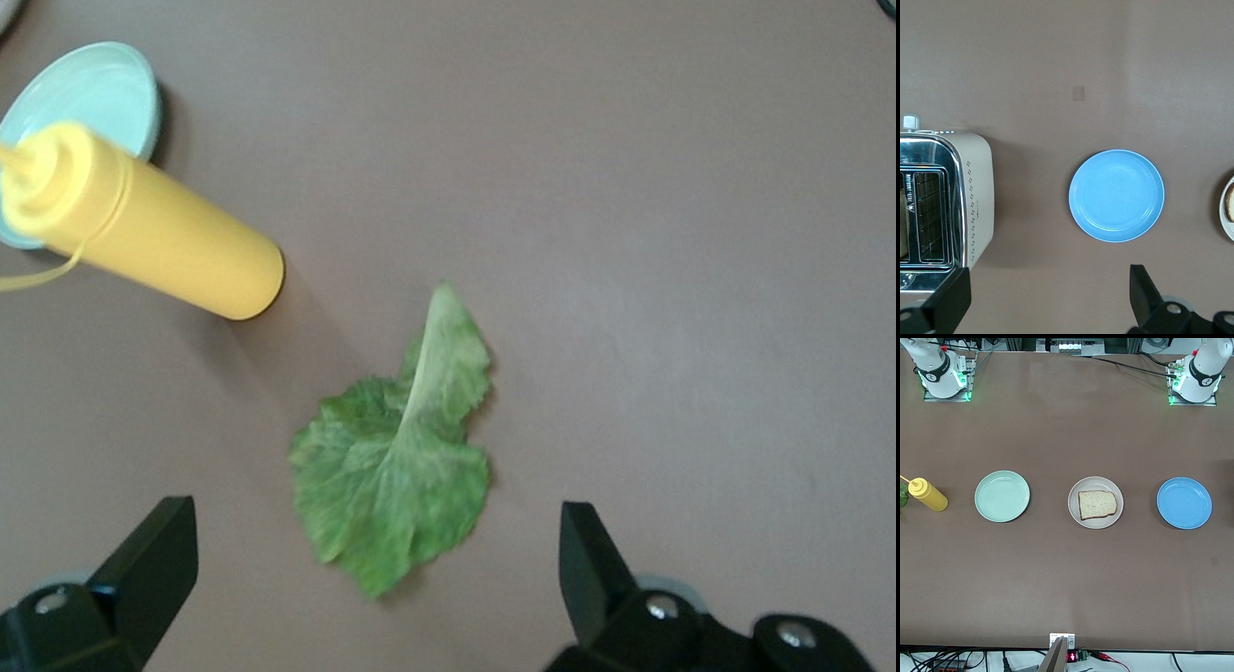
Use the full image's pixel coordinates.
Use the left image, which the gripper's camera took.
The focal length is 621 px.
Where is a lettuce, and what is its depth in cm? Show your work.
Position in the image: (395, 464)
Opposite edges: (312, 548), (490, 373)
Apparent span = sqrt((490 - 312)^2 + (548 - 373)^2) = 250 px
Actual span ≈ 14.4 cm
Depth = focal length * actual span / apparent span = 621 * 14.4 / 250 = 35.8 cm
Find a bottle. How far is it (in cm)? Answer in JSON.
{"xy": [149, 225], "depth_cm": 32.7}
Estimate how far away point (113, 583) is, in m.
0.113
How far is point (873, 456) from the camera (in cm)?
27.9
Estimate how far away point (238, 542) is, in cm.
38.8
